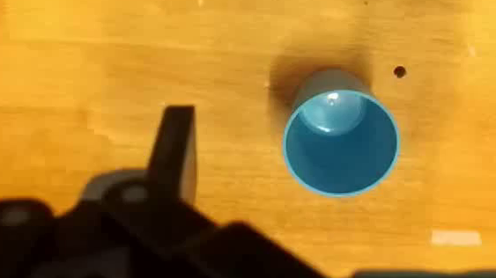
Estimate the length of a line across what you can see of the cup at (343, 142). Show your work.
Physical size ≈ 8.3 cm
Edge pixels: (283, 146), (398, 139)
Size in pixels = √((398 − 283)² + (146 − 139)²) = 115 px
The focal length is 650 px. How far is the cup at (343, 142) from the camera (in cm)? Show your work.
Distance = focal length × physical size ÷ size in pixels = 650 × 8.3 ÷ 115 = 46.9 cm
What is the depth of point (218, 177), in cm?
53.7
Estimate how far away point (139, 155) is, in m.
0.535
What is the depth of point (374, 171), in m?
0.466
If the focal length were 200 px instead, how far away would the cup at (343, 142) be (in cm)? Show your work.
Distance = focal length × physical size ÷ size in pixels = 200 × 8.3 ÷ 115 = 14.4 cm
